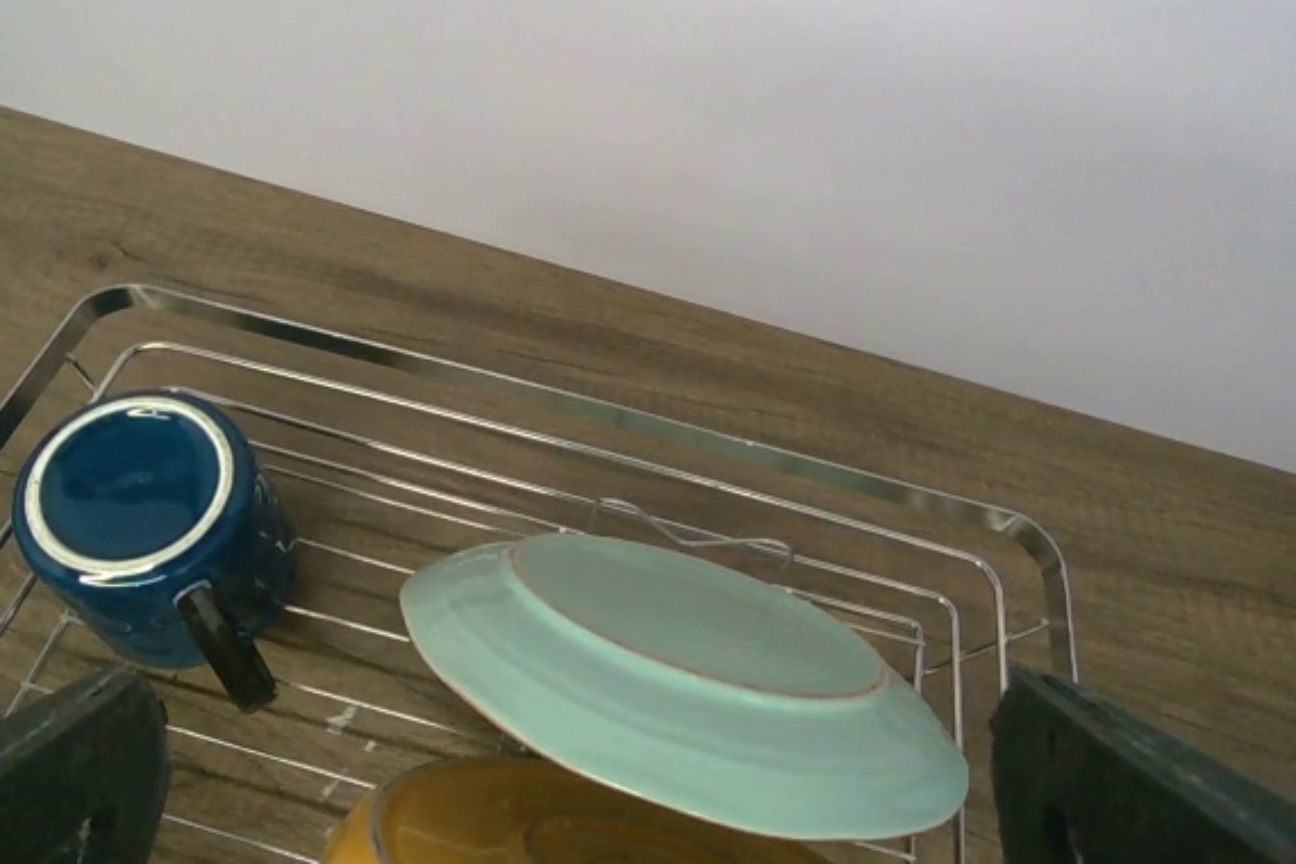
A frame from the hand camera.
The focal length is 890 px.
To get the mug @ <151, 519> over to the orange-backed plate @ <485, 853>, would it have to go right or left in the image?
right
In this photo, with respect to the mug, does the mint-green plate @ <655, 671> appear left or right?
right
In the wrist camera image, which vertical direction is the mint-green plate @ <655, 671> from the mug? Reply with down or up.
down
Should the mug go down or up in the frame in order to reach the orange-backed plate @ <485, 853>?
down
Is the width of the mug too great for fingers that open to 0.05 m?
Yes
